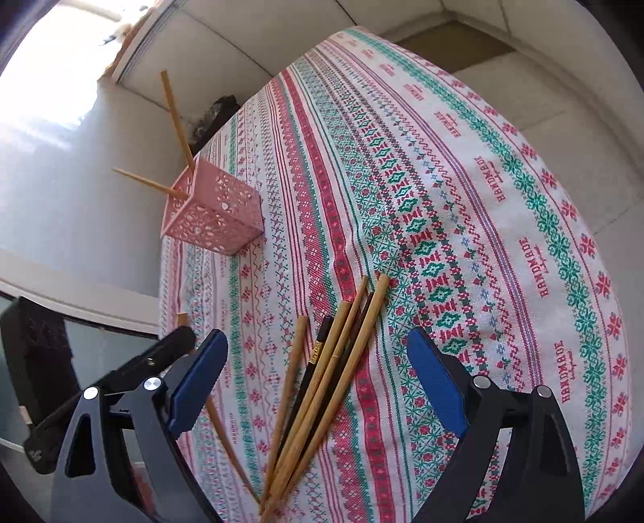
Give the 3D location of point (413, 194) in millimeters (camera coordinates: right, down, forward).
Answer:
(78, -60, 186)

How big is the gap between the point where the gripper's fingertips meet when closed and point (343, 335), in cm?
6.1

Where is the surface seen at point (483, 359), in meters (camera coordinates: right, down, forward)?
(0.106, 0.058, 0.124)

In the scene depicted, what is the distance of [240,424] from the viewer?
0.221m

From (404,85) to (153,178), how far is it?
0.785 meters

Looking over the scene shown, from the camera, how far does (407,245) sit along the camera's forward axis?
0.584 ft

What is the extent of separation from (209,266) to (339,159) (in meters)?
0.234

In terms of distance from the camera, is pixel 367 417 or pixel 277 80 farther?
pixel 277 80

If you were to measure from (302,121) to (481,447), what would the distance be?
0.389 m

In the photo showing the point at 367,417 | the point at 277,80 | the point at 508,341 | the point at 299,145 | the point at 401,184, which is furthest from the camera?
the point at 277,80

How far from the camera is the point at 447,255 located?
15.8 cm

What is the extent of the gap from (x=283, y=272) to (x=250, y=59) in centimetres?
93.7

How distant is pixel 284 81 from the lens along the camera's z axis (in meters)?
0.408

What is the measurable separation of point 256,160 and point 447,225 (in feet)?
1.016

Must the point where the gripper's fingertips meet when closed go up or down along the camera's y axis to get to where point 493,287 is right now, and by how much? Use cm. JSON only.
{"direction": "up", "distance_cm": 2.3}

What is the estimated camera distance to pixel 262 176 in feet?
1.108

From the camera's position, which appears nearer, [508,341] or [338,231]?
[508,341]

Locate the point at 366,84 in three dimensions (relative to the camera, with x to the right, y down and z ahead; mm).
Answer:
(66, -249, 267)

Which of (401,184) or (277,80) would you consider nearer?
(401,184)

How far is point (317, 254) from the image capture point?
0.229 m

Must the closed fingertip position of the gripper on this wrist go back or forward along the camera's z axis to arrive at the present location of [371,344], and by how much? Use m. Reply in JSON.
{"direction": "forward", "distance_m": 0.044}

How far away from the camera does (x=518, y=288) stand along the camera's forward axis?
0.121 m

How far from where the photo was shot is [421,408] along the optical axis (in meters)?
0.138

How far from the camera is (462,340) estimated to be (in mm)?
136

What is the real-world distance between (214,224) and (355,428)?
0.767 ft

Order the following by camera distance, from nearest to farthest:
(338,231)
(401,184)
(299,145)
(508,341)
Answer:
(508,341) < (401,184) < (338,231) < (299,145)

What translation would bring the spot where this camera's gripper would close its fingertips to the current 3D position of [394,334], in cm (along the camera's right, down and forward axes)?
(5.4, 1.1, 3.7)
